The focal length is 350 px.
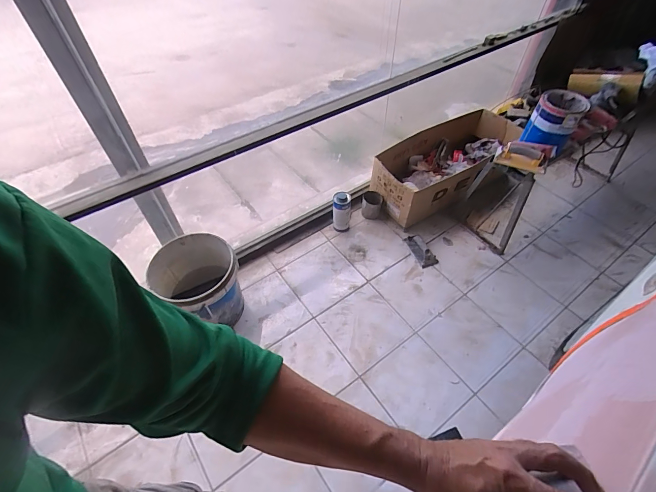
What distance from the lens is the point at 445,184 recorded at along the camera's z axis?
1.611m

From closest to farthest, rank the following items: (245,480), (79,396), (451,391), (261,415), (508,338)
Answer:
1. (79,396)
2. (261,415)
3. (245,480)
4. (451,391)
5. (508,338)

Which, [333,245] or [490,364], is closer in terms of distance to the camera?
[490,364]

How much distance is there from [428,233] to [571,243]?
2.356ft

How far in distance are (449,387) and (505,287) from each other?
57.2 cm

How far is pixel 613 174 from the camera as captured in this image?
2.057 m

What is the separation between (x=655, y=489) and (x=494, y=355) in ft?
3.733

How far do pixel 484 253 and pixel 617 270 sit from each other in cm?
61.1

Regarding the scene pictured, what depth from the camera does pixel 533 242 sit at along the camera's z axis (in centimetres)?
175.6

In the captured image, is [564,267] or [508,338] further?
[564,267]

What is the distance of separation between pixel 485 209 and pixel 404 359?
3.069ft

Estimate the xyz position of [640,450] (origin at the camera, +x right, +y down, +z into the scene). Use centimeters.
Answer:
(32.6, 21.4, 36.2)

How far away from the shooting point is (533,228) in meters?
1.795

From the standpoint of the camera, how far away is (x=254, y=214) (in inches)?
110.84

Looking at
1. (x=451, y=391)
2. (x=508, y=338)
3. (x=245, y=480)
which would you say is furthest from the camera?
(x=508, y=338)

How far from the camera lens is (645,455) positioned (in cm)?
35.2

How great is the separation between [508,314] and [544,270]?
1.162ft

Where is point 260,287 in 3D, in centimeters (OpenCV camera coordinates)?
(-31.6, 19.3, 162.9)

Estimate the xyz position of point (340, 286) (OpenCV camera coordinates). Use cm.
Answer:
(5.8, 18.6, 160.8)

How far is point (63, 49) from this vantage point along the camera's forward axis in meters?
0.886

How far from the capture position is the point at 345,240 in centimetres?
179.8

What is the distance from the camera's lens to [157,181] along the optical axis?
1177 millimetres

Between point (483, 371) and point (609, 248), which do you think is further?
point (609, 248)
